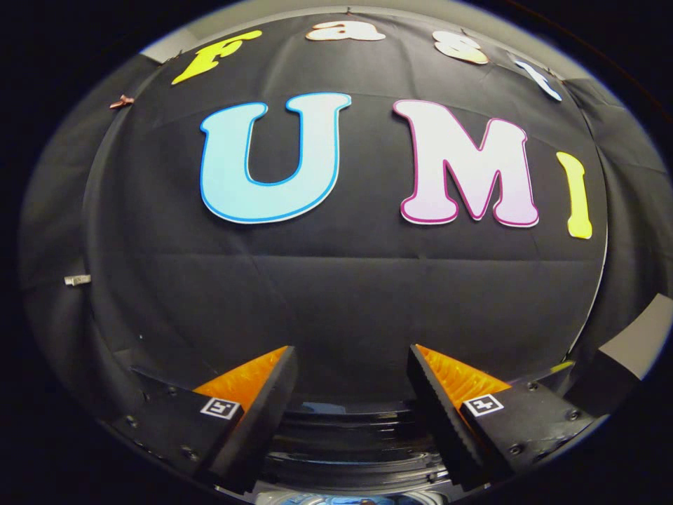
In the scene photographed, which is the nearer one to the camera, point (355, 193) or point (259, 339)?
point (355, 193)

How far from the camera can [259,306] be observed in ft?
1.41

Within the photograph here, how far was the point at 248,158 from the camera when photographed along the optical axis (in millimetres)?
392

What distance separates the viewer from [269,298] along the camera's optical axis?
1.397ft

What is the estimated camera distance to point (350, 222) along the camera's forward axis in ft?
1.33

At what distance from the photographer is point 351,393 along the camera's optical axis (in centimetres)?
45.4

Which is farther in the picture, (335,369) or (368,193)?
(335,369)

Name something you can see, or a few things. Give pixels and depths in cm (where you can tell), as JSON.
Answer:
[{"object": "small clip", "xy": [120, 102]}, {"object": "small pale tag", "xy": [77, 280]}, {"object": "small square marker", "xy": [219, 408], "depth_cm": 5.9}, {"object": "pale flat strip", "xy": [638, 337]}, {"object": "washing machine", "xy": [351, 442]}]

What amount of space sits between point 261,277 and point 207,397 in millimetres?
366

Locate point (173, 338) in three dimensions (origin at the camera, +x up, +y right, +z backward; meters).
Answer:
(-0.250, -0.439, -0.452)

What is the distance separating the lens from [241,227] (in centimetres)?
40.9

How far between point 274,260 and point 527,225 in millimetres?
559

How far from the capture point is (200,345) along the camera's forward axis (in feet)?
1.48

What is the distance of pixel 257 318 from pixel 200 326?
0.533 ft

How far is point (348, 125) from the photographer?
38.2 centimetres

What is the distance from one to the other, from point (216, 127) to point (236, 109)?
0.06m

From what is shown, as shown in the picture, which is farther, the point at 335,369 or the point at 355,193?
the point at 335,369

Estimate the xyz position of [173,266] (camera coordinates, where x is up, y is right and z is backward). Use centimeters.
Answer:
(-3.2, -37.1, -42.4)
